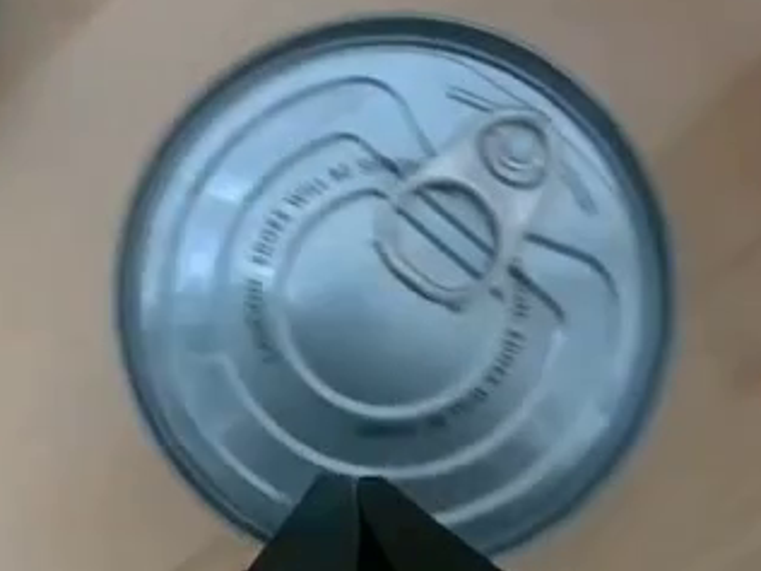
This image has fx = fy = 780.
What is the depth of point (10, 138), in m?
0.154
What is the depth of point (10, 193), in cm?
15.4
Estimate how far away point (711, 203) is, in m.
0.152
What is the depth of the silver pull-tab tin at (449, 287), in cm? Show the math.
True span ≈ 8.9 cm
Opposite edges: (119, 257), (670, 308)
Apparent span = sqrt((670 - 119)^2 + (308 - 257)^2) = 553 px
Depth = focal length * true span / apparent span = 780 * 8.9 / 553 = 12.6 cm
